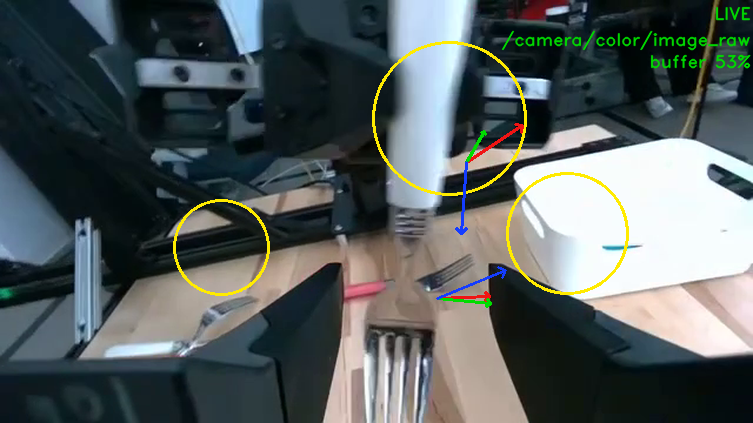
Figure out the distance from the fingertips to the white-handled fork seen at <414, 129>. 4.2 cm.
